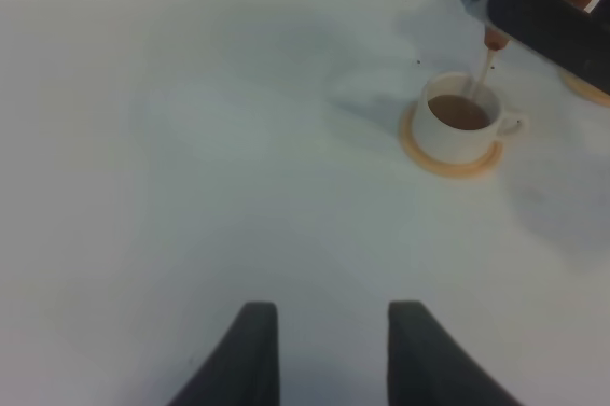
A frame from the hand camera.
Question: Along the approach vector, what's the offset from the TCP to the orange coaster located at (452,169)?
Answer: approx. 12.3 inches

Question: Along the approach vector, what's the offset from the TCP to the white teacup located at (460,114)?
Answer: approx. 13.1 inches

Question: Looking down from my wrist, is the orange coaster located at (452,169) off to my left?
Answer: no

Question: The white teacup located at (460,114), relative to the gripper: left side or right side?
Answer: right

